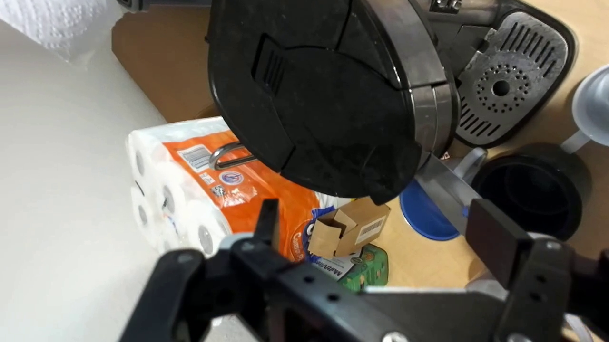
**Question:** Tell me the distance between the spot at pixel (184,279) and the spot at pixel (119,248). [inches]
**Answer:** About 32.1 inches.

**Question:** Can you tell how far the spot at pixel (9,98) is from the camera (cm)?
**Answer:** About 96.2 centimeters.

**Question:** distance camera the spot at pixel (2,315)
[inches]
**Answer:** About 25.3 inches.

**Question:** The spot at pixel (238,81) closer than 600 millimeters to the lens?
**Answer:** Yes.

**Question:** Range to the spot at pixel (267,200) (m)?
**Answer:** About 0.152 meters.

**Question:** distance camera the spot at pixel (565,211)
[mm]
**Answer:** About 354 millimeters.

